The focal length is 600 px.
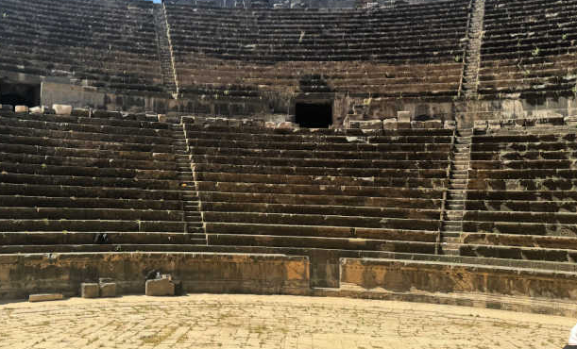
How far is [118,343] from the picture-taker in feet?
21.9

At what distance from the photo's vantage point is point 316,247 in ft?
38.9

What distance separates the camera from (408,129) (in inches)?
628

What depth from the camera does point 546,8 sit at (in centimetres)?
2085

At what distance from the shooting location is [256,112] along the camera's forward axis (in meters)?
18.5

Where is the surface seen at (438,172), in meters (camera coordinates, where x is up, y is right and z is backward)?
(0.07, 3.25, -13.79)

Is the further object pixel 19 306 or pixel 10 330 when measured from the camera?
pixel 19 306

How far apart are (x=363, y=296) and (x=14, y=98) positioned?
40.0ft

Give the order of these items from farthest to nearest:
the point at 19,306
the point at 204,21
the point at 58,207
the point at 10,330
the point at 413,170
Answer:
the point at 204,21 → the point at 413,170 → the point at 58,207 → the point at 19,306 → the point at 10,330

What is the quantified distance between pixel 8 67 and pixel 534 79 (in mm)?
15112

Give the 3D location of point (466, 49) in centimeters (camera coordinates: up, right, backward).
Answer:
(400, 558, -1992)

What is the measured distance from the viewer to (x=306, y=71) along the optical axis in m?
20.0

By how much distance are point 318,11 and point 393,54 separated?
4.62m

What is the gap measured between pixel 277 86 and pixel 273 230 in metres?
8.19

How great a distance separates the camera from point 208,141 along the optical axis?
48.8 feet

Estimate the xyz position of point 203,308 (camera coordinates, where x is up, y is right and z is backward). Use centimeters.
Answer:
(-207, -132, -933)

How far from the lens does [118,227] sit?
11403 millimetres

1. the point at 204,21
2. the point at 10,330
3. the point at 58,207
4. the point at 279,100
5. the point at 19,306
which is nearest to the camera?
the point at 10,330

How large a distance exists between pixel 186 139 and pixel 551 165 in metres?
8.19

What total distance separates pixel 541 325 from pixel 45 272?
7669mm

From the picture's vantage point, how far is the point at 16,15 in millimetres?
19922

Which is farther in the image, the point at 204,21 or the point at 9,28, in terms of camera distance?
the point at 204,21

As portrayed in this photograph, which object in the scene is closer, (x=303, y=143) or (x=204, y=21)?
(x=303, y=143)
